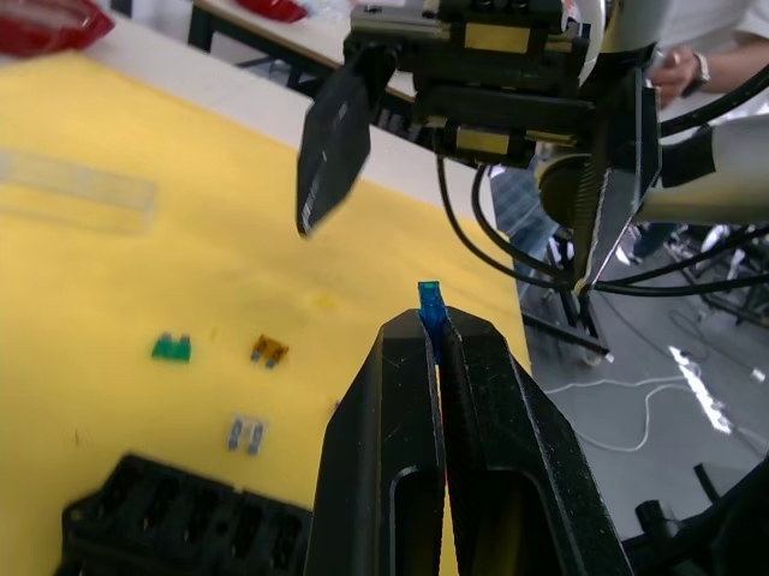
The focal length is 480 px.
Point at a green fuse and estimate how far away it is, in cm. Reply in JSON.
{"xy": [170, 348], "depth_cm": 24.9}
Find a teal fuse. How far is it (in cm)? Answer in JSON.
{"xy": [431, 303], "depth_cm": 9.4}
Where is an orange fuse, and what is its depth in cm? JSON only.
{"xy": [268, 351], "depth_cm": 27.2}
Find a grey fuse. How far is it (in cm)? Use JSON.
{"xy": [245, 432], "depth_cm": 22.9}
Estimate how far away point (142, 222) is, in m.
0.330
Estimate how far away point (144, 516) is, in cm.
16.0
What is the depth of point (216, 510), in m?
0.170
